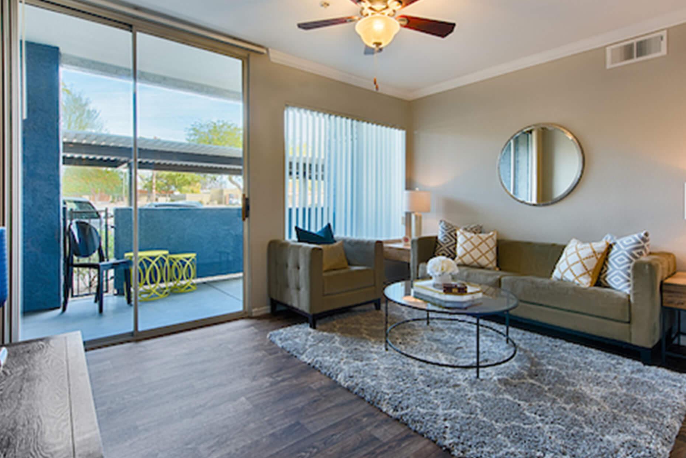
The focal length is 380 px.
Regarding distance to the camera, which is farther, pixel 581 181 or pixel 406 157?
pixel 406 157

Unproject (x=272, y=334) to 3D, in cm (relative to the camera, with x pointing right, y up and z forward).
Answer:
(-60, -90, 326)

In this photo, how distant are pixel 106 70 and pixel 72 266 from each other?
167cm

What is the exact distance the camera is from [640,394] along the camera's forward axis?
2.13 meters

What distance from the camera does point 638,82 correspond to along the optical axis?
3.20m

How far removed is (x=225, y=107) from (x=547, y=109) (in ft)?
10.7

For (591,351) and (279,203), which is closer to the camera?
(591,351)

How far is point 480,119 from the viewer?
4.36 metres

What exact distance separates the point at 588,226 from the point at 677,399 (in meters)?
1.84

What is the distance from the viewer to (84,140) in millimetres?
3058

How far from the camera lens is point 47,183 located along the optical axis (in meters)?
2.98

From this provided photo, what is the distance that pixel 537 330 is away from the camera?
3.33 meters

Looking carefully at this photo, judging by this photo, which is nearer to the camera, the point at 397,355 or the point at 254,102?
the point at 397,355

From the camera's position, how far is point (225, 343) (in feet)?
10.1

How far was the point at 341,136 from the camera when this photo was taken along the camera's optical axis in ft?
15.0

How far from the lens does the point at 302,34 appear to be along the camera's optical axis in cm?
349

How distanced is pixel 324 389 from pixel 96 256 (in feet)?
7.77

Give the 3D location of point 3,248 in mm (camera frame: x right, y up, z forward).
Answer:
(-1496, -88, 1709)

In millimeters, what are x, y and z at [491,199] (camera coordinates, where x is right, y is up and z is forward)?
(1721, 339, 4290)

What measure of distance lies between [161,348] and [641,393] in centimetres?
328

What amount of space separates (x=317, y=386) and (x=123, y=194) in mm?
2289

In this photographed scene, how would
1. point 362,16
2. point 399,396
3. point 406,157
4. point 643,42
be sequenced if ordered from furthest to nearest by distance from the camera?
point 406,157, point 643,42, point 362,16, point 399,396

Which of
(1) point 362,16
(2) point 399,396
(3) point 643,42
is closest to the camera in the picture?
(2) point 399,396
